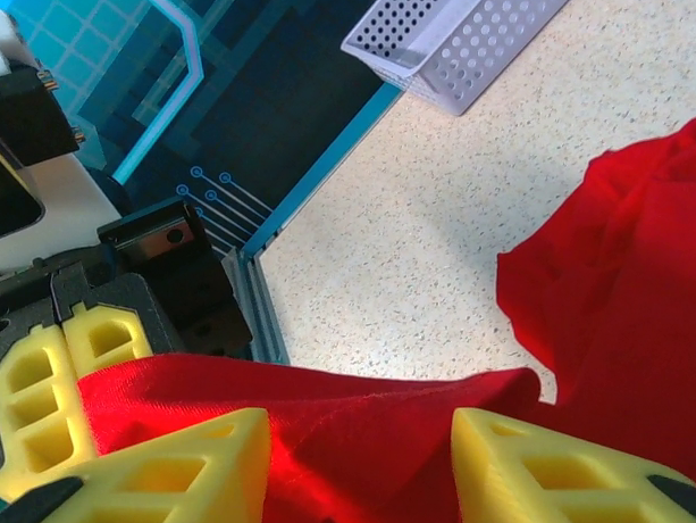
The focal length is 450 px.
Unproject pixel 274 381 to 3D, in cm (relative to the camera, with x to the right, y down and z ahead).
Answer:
(-1.9, 3.2, 11.7)

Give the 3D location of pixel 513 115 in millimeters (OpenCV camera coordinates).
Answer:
(163, -144, 434)

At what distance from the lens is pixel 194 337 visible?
0.18 m

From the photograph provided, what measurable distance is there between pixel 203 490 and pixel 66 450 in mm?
76

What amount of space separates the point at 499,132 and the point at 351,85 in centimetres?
32.0

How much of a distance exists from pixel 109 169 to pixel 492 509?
69.9 centimetres

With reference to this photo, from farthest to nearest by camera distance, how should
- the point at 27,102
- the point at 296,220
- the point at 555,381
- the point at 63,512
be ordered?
the point at 296,220, the point at 555,381, the point at 27,102, the point at 63,512

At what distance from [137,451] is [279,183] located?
0.68 m

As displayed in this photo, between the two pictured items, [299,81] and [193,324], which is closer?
[193,324]

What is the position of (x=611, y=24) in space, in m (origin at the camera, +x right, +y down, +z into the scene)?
(0.241, -0.217, 0.402)

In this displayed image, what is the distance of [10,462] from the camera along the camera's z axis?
107 millimetres

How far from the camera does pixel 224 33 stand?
23.51 inches

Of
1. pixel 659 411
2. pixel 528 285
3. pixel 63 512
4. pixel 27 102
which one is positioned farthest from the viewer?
pixel 528 285

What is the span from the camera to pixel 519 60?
0.47 m

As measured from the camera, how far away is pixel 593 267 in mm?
265

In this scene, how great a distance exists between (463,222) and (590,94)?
15.2 centimetres

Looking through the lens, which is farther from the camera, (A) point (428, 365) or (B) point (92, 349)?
(A) point (428, 365)

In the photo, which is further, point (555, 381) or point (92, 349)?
point (555, 381)

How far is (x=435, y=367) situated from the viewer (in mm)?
352

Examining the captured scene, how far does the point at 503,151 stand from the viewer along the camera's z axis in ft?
1.38

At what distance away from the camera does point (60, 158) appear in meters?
0.13

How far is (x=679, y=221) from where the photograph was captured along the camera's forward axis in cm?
22.9

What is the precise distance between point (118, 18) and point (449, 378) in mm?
576
